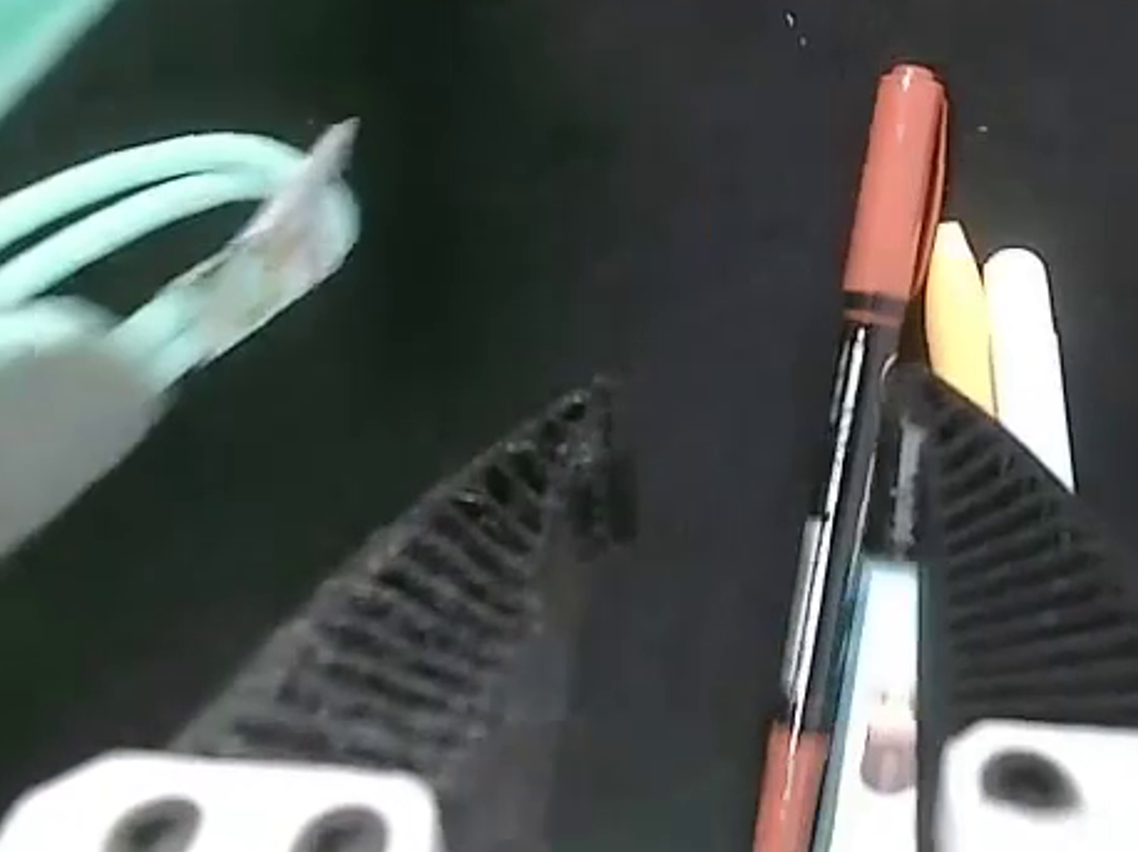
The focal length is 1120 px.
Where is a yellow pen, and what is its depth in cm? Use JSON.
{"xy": [955, 321], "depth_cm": 20.1}
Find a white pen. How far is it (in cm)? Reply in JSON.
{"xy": [1024, 344], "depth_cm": 20.0}
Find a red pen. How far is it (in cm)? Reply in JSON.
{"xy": [893, 219], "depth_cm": 19.8}
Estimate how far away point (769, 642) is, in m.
0.200
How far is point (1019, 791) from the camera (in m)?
0.078
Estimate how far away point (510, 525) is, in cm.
10.7
